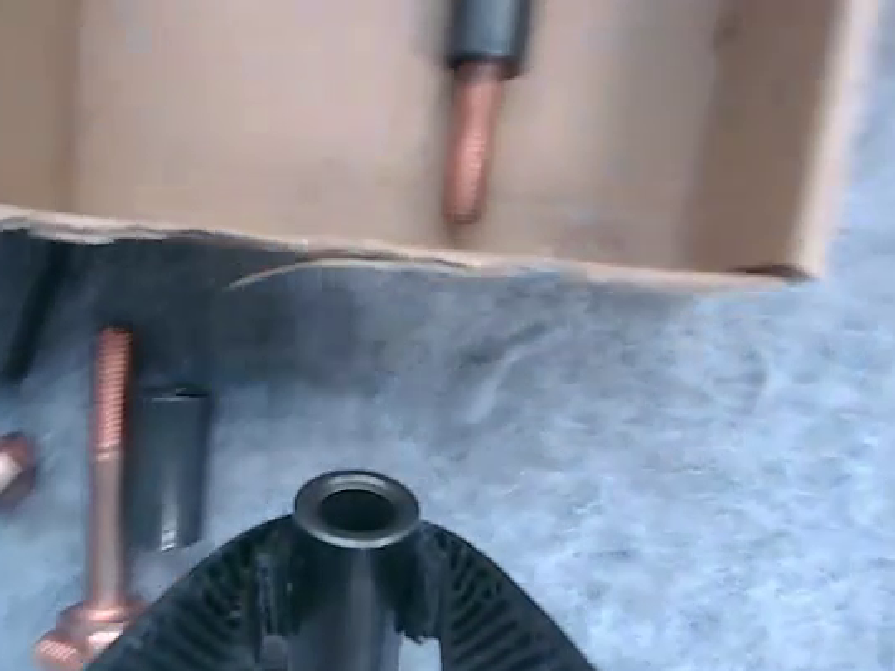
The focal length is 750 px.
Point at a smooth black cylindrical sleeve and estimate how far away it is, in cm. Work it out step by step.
Pixel: (350, 570)
Endpoints: (288, 585), (405, 599)
Apparent size = √((405 - 288)² + (599 - 585)²) = 118 px
Actual size ≈ 1.8 cm
Depth = focal length × actual size / apparent size = 750 × 1.8 / 118 = 11.4 cm
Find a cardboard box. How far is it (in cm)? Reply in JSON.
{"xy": [675, 136], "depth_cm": 16.1}
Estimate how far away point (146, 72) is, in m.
0.167
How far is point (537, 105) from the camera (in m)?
0.163
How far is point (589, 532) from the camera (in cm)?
17.2
